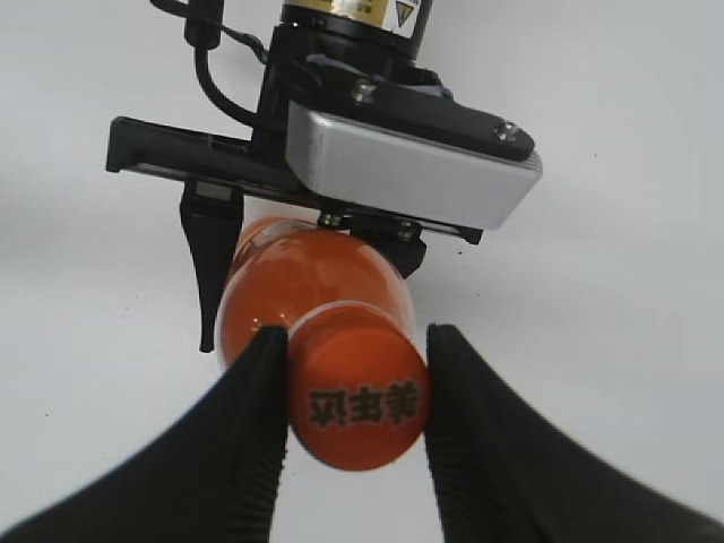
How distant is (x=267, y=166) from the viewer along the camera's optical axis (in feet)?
0.689

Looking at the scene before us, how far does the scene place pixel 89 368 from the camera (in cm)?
32.6

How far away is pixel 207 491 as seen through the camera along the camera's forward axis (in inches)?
2.57

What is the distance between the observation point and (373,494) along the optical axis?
0.366 m

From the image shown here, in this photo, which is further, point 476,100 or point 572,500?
point 476,100

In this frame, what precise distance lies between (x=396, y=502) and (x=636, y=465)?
17.5 centimetres

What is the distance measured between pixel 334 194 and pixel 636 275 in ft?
1.003

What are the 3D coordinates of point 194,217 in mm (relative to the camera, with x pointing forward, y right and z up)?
(215, -66, 13)

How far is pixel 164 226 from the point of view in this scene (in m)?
0.323

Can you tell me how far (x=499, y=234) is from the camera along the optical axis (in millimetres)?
371

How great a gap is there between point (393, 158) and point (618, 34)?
0.298 metres

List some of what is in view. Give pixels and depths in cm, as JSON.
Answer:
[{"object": "cap", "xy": [359, 401], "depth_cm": 10.7}]

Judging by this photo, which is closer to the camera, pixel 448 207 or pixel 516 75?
pixel 448 207

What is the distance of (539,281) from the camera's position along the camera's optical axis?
37.6cm

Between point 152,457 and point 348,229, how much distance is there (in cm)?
15.3

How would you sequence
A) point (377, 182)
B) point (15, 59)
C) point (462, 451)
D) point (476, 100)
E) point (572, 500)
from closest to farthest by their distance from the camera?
point (572, 500)
point (462, 451)
point (377, 182)
point (15, 59)
point (476, 100)

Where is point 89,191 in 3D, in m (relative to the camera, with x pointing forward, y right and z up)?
(0.317, -0.156, 0.034)

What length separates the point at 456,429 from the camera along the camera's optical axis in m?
0.090
